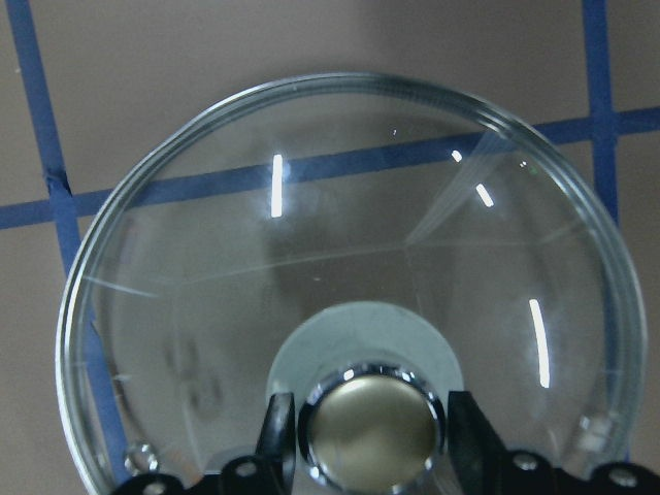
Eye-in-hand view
(1) please estimate depth for point (175, 156)
Answer in m.
Solution: 0.205 m
(2) How far away from the viewer does point (30, 112) sit? Answer in m.
Solution: 0.203 m
(3) Work out how far point (15, 272) is from the camera's viewpoint. Answer in m.
Solution: 0.214 m
(4) How far back from the lens is point (563, 173)? Answer in m.
Solution: 0.206 m
(5) How far from the camera would you say point (96, 156) is? Answer in m.
Solution: 0.206 m
(6) Please report the distance between the lens and point (554, 183). Answer in m.
Solution: 0.208 m
